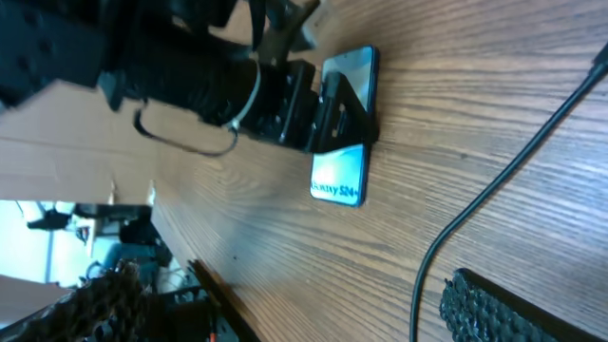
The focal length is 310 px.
- Would the gripper have to move left or right to meet the phone near column 338, row 174? Tell me briefly.
- Right, no doubt.
- Along the tool's pointing axis, how far past the tip is the phone near column 338, row 174? Tell me briefly.
- 21.5 cm or so.
